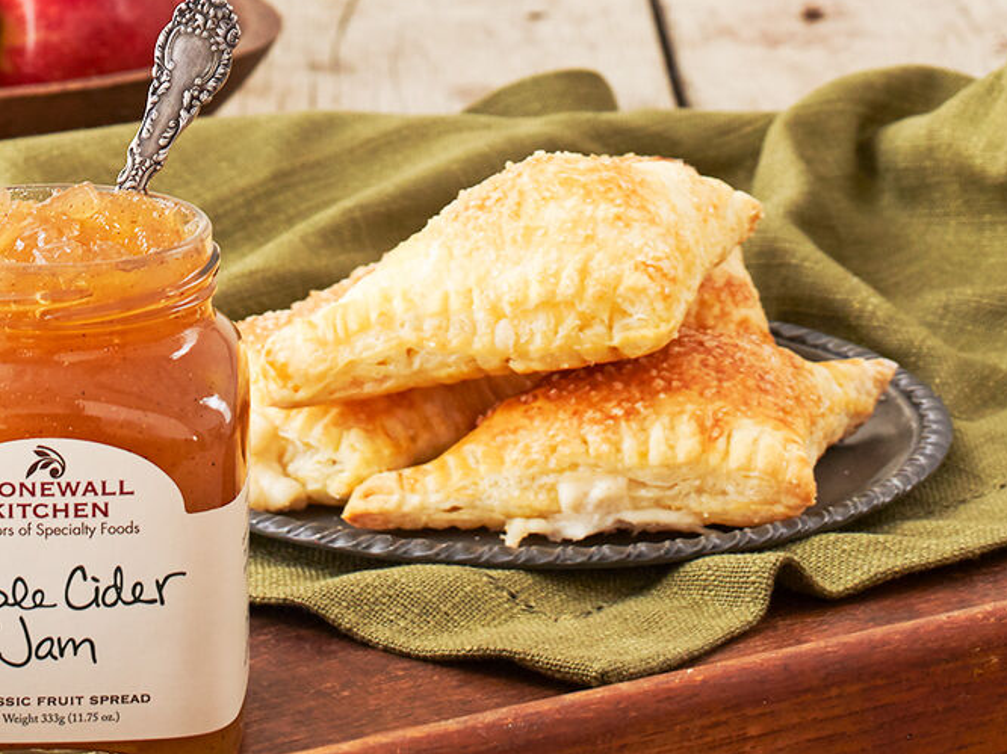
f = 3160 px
How much length does the golden flaky pastry at (640, 446) have (inches)? No need to be exact. Return JSON.
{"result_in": 5}
What's the range from the camera to the silver spoon (inches)? No need to be exact. Return JSON.
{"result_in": 25}
how far away is the golden flaky pastry at (640, 446) from the silver spoon at (182, 80)
(in inches) No need to be exact. Return JSON.
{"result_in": 5}
Seen from the camera, which is farther off, the pewter plate or the glass jar of jam? Return JSON.
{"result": "pewter plate"}
